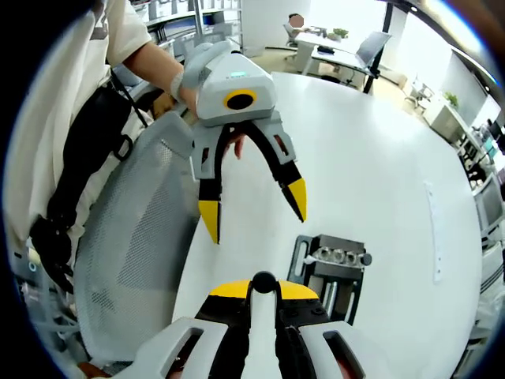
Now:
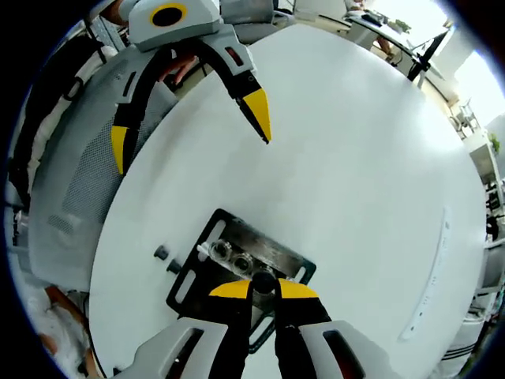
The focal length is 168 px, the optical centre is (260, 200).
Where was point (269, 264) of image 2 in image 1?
[348, 250]
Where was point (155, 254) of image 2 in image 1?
hidden
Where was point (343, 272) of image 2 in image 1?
[380, 246]
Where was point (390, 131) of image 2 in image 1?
[371, 147]
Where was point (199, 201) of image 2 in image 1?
[279, 235]
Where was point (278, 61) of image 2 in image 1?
[281, 116]
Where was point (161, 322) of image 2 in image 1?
[271, 345]
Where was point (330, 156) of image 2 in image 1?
[345, 180]
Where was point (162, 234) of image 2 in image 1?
[257, 269]
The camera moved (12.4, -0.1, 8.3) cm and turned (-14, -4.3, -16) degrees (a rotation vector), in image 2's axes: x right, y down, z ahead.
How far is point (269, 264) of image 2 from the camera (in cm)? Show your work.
In image 1: (348, 250)
Lens distortion: too large to triangulate
Estimated depth ≈ 14.7 cm
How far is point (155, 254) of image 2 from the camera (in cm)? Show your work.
In image 1: hidden, so can't triangulate
Estimated depth ≈ 17.5 cm
